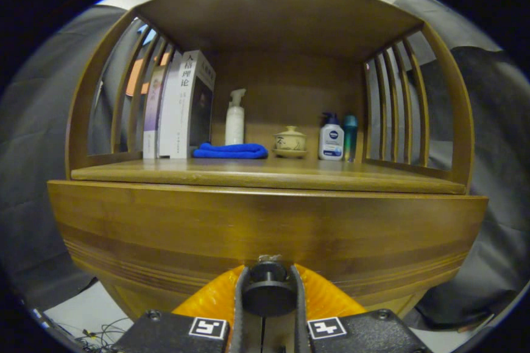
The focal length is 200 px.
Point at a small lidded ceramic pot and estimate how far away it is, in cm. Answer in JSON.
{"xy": [290, 141], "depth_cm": 41.5}
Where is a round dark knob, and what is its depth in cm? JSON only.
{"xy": [268, 290], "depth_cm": 10.0}
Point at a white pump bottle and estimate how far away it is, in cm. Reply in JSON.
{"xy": [234, 118], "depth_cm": 42.8}
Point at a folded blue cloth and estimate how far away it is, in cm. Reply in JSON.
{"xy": [231, 150], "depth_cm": 35.2}
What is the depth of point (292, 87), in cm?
45.5
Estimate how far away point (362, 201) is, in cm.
14.4
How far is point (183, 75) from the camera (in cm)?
28.5
